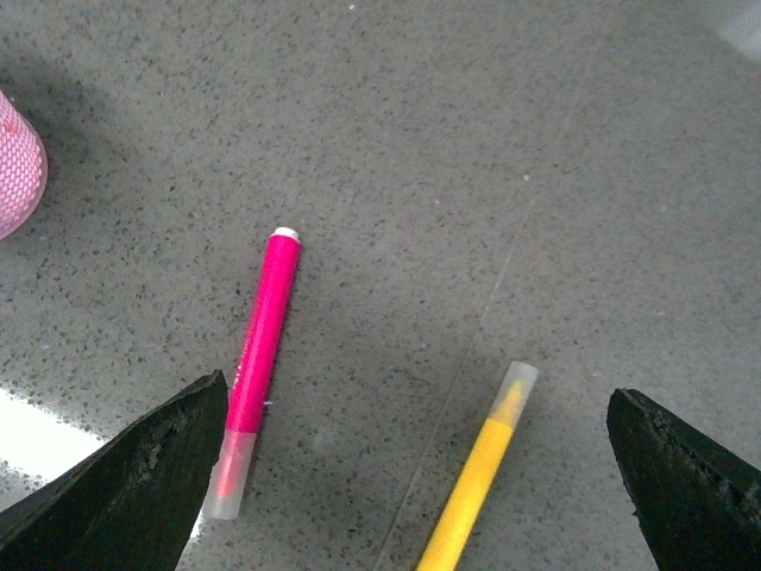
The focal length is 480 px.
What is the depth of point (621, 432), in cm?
9.6
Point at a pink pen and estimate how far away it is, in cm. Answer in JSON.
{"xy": [281, 256], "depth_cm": 21.8}
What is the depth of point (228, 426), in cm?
19.7
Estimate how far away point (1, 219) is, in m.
0.189
